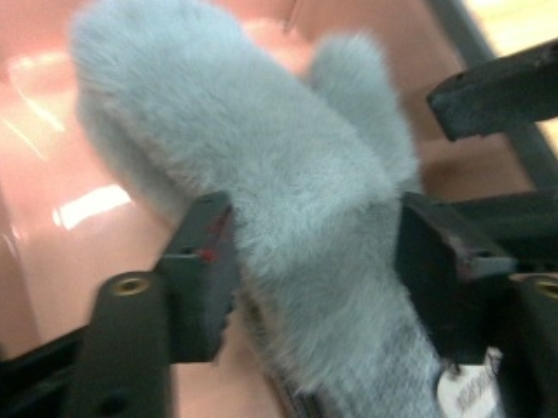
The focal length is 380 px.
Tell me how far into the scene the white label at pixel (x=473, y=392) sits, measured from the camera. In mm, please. 95 mm
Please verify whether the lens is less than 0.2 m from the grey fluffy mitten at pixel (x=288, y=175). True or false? true
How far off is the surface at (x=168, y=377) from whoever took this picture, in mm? 50 mm
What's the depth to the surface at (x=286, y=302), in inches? 3.7 in
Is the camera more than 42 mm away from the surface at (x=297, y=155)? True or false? true
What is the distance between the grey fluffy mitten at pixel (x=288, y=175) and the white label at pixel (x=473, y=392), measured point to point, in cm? 7.3 cm
